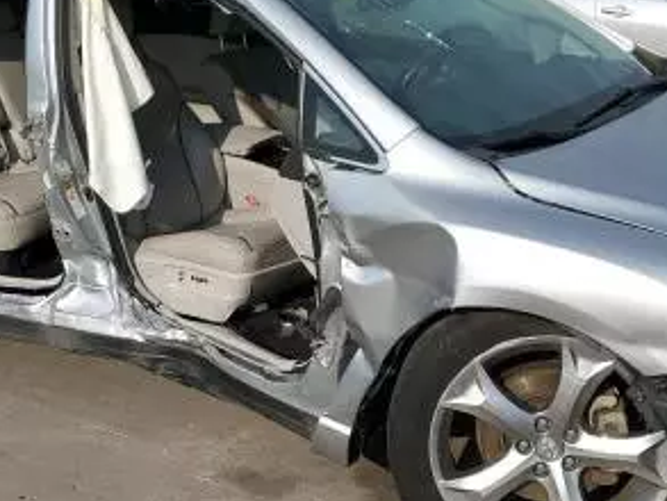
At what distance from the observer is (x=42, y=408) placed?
413cm

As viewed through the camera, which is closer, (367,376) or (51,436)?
(367,376)

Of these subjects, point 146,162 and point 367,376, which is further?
point 146,162

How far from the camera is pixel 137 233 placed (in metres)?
3.80

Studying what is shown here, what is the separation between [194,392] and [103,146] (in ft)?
3.35

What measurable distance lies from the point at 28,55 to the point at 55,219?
1.66 ft

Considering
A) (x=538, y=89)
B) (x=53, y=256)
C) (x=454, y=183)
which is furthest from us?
(x=53, y=256)

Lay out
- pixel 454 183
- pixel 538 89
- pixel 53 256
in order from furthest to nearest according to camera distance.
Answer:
pixel 53 256 → pixel 538 89 → pixel 454 183

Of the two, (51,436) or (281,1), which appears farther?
(51,436)

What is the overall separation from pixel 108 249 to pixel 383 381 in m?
1.08

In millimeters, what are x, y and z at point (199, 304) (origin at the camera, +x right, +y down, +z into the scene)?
(-409, 163, 3614)

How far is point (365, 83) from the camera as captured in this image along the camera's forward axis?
3.09 meters

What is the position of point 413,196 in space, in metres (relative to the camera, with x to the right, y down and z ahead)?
(0.20, -0.13, 2.92)

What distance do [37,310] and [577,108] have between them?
70.8 inches

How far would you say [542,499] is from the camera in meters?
3.16

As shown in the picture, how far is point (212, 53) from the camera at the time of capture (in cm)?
457

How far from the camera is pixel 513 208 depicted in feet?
9.18

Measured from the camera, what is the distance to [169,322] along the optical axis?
3567 mm

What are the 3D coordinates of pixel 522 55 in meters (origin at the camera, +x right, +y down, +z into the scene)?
(0.59, -0.60, 3.69)

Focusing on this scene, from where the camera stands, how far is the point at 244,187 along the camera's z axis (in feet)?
13.9

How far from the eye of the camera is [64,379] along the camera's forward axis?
14.3ft

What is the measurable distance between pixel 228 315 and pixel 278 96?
3.68 feet

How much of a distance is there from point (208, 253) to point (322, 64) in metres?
0.81
